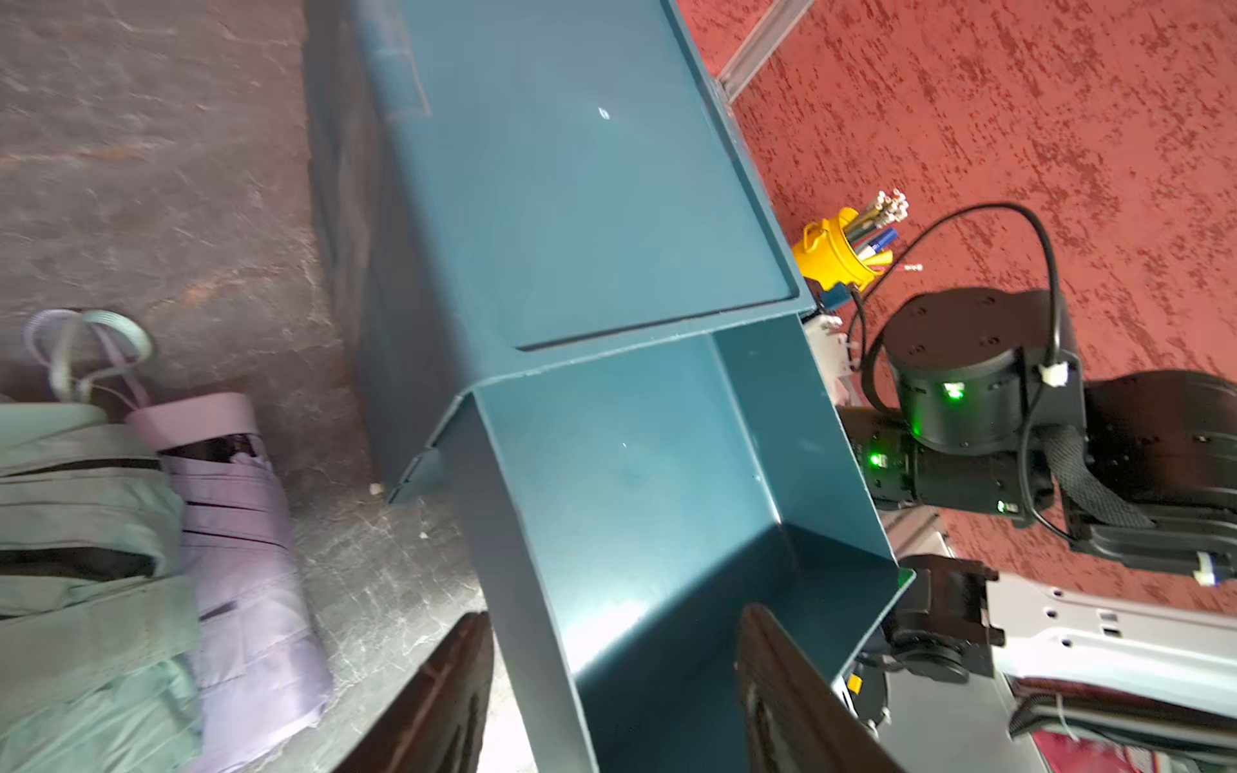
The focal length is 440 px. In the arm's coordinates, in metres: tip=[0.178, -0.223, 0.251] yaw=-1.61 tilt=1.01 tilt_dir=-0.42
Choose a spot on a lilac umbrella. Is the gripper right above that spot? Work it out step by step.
Lilac umbrella: at (248, 536)
Spot straight below the gripper: (545, 621)
Error right in the image ≈ -0.097 m
Error up in the image ≈ 0.033 m
Image right, in the arm's axes = (cos(yaw), sin(yaw)) = (cos(-1.61), sin(-1.61)) = (-0.039, -0.999)
Image up, in the arm's axes = (-sin(yaw), cos(yaw)) = (0.999, -0.039)
Move = error right × image right + error up × image up = -0.097 × (-0.039, -0.999) + 0.033 × (0.999, -0.039) = (0.037, 0.096) m
New position = tip + move = (0.178, -0.223) + (0.037, 0.096) = (0.215, -0.127) m
Distance to move = √(0.037² + 0.096²) = 0.103 m
Lined up (within 0.02 m)? 0.103 ≥ 0.02, so no
